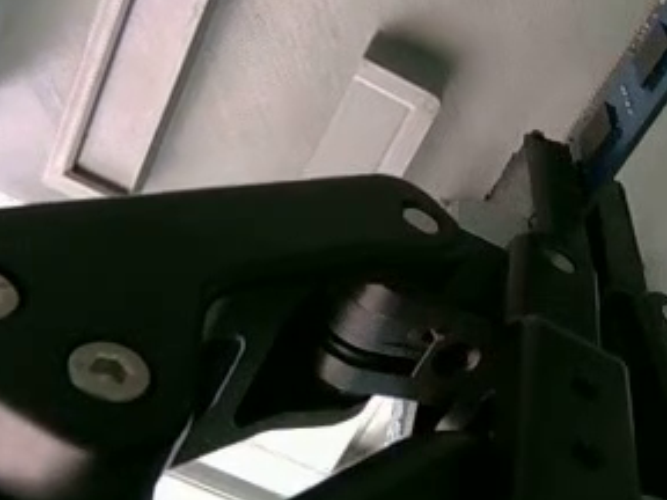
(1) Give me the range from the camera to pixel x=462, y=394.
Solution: 10.3cm
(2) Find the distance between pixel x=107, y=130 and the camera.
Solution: 19.5cm
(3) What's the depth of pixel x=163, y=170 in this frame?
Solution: 20.8cm
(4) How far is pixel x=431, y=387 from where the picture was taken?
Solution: 10.6cm
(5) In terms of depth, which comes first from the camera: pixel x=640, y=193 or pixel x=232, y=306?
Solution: Pixel x=232, y=306
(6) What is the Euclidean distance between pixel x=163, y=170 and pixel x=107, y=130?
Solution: 1.6cm
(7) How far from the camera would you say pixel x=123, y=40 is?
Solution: 18.4cm
